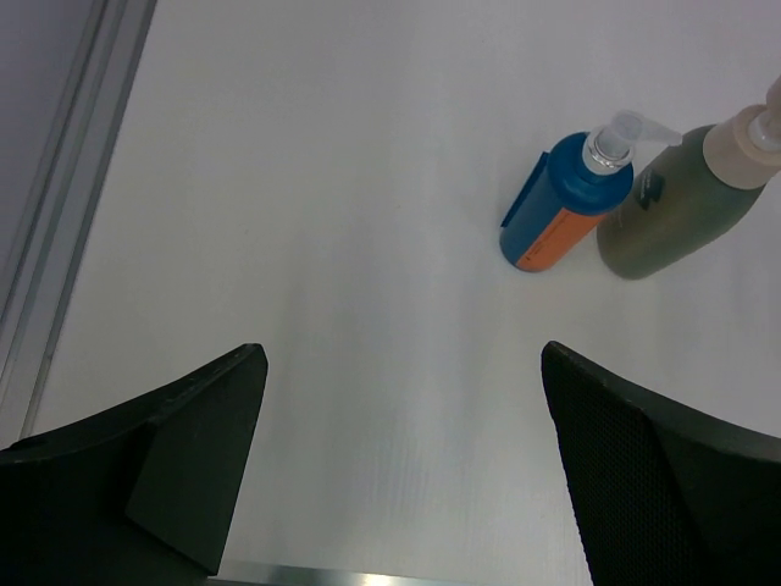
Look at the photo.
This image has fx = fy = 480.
how far left or right do the fingers have to go to be in line with the beige cap
Options: 0.200 meters to the left | 0.200 meters to the right

0.200 meters to the right

For this image, determine the depth of the beige cap.
Options: 0.044 meters | 0.276 meters | 0.082 meters | 0.150 meters

0.276 meters

